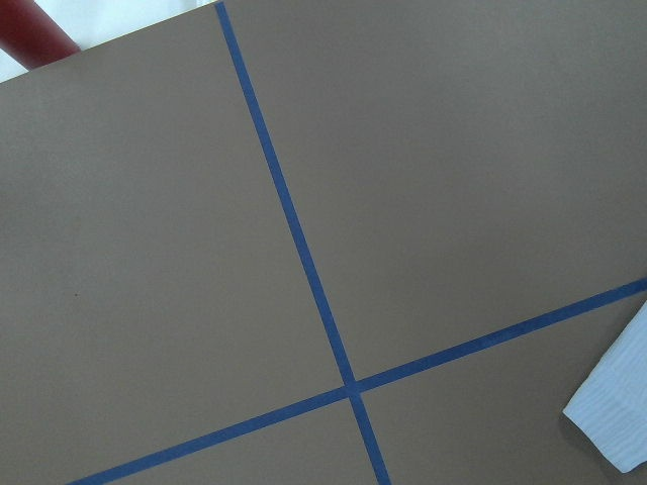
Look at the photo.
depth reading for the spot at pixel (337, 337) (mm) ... 401
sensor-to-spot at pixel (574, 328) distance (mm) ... 386
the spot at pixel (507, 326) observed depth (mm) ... 391
